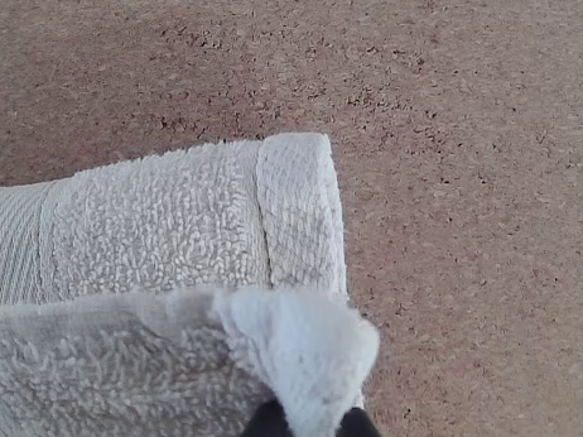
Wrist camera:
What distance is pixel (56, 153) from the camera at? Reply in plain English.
It's roughly 184 millimetres from the lens.
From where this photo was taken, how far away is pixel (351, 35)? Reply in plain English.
The depth is 183 millimetres.
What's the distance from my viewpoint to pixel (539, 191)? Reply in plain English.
Roughly 180 millimetres from the viewpoint.
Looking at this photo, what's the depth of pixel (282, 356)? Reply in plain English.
About 96 millimetres.
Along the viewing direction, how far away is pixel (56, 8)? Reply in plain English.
The depth is 186 millimetres.
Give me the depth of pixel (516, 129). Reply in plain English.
The camera is 181 millimetres from pixel (516, 129).
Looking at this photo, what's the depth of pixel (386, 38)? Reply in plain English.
182 millimetres from the camera.
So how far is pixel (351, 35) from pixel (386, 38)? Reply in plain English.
Close to 10 millimetres.
